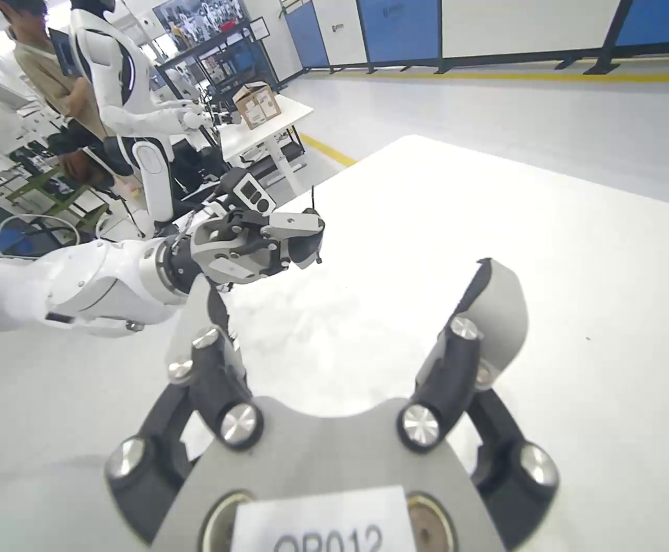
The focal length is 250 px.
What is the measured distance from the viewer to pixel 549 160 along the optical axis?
4.061ft

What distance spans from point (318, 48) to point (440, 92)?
285.2 centimetres

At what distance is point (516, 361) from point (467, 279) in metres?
0.110

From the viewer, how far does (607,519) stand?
166 mm

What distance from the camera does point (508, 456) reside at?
6.5 centimetres

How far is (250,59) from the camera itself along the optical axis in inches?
135.44

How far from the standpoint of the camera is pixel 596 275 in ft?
0.883

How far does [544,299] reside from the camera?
0.893 feet

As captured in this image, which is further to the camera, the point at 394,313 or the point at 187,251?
the point at 394,313

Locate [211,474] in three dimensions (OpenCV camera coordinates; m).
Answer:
(-0.027, 0.045, 0.050)

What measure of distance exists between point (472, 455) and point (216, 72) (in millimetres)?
4609

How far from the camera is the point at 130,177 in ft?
6.932

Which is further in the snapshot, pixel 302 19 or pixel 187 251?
pixel 302 19

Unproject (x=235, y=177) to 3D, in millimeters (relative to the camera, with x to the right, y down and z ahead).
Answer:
(-118, -102, 275)

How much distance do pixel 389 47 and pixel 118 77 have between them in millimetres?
2931

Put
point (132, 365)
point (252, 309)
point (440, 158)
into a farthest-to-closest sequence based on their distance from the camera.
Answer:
point (132, 365) → point (440, 158) → point (252, 309)

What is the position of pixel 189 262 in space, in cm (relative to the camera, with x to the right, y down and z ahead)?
(-14.4, -0.2, 22.9)

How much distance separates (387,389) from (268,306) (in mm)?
229

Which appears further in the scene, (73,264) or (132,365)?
(132,365)

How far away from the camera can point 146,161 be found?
4.271ft

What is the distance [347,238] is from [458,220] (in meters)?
0.188

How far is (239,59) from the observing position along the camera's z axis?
338.2 centimetres

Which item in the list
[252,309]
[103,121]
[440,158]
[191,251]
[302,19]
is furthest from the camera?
[302,19]
